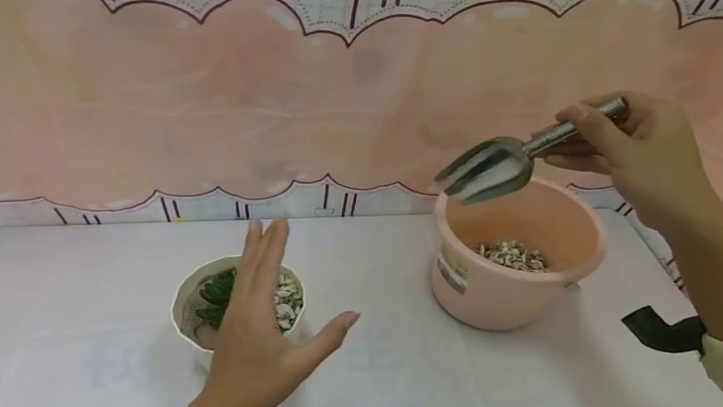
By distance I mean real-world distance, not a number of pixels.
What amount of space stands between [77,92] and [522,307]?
582 mm

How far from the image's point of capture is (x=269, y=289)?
358 millimetres

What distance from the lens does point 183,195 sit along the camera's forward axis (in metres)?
0.685

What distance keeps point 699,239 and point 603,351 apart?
328 mm

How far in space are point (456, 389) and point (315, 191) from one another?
1.168ft

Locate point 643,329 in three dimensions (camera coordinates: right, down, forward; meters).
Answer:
(0.238, 0.117, 0.398)

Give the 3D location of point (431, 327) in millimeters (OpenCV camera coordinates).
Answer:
(91, 178, 606)

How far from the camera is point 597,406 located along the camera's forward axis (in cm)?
53.1

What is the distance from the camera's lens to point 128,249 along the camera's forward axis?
638mm

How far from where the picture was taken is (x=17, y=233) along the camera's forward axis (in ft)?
2.172

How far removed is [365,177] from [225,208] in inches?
8.51

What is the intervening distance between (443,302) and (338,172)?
247 millimetres

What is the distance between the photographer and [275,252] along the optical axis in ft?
1.234

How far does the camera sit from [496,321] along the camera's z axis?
579mm

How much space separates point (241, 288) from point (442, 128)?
1.295 feet

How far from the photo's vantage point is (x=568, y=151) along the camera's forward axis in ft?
1.444

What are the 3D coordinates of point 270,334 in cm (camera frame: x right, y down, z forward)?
(-6.6, 10.5, 33.3)

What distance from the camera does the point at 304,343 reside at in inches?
13.45
